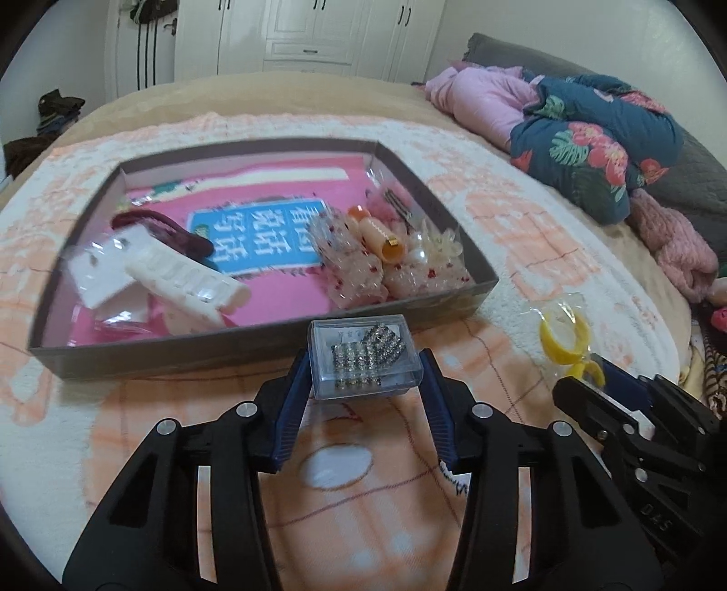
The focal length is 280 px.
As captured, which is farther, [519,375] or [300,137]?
[300,137]

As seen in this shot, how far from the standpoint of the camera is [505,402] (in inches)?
5.82

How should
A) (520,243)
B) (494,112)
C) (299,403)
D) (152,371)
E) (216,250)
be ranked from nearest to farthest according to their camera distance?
1. (299,403)
2. (152,371)
3. (216,250)
4. (520,243)
5. (494,112)

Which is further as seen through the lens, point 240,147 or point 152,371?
point 240,147

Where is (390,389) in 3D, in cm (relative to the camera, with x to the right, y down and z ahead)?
(1.1, 4.0, 10.7)

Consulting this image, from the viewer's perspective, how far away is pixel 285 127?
0.370 m

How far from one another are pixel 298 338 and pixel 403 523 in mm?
105

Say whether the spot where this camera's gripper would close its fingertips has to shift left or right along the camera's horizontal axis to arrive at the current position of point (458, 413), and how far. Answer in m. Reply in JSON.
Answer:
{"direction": "right", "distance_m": 0.030}

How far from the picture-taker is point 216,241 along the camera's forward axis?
0.620ft

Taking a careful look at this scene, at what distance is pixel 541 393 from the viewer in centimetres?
15.4

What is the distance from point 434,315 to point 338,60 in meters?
2.705

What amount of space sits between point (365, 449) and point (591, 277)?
0.351m

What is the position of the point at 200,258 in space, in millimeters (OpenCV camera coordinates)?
(-108, -21, 163)

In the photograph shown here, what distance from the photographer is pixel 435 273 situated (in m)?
0.162

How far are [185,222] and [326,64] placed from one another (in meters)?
2.582

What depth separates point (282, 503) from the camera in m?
0.094

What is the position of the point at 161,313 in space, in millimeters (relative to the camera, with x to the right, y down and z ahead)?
(-127, 15, 143)

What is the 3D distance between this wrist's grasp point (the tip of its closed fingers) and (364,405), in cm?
2.7

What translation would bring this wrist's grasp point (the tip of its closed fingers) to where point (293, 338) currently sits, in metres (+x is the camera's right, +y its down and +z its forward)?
(-0.033, -0.011, 0.001)

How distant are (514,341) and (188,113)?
2.239 feet

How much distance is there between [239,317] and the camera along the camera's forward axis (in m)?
0.155

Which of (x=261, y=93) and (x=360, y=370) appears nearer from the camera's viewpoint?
(x=360, y=370)

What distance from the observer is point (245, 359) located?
0.436 ft

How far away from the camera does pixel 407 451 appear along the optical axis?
124mm

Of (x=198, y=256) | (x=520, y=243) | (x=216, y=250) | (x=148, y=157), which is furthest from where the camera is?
(x=520, y=243)

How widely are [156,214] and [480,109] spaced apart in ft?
2.724

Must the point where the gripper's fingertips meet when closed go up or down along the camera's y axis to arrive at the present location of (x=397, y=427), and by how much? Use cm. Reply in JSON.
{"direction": "down", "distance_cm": 3.6}
